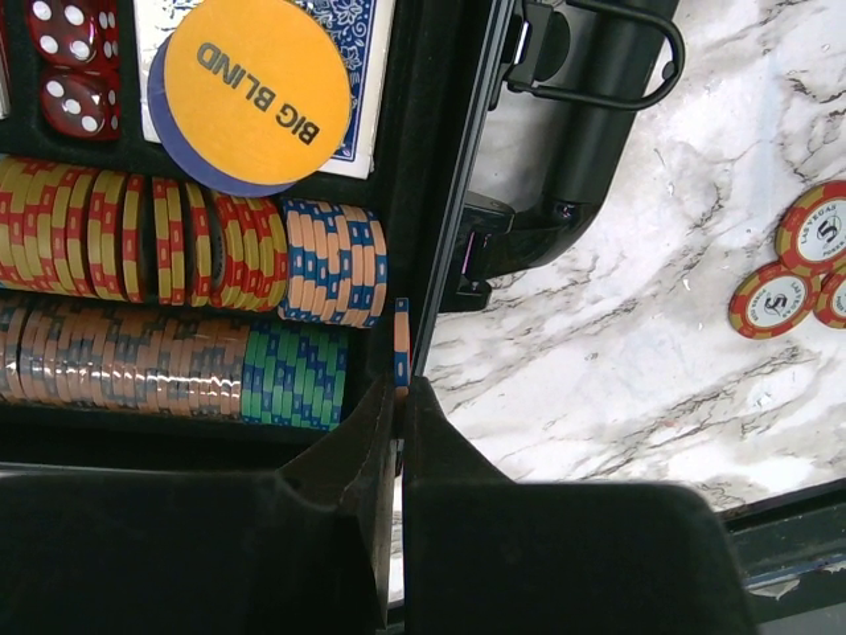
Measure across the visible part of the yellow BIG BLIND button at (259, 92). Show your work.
Actual size ~ 4.7 cm
Edge pixels: (167, 92), (349, 92)
Size in the image = 349 - 167 = 182 px
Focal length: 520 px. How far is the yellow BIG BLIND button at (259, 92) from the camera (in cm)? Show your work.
Depth = focal length * actual size / size in the image = 520 * 4.7 / 182 = 13.4 cm
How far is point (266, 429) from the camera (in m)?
0.194
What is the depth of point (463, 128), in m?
0.131
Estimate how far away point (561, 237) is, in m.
0.179
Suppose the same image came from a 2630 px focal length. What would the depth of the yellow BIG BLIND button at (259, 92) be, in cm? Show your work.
Depth = focal length * actual size / size in the image = 2630 * 4.7 / 182 = 67.9 cm
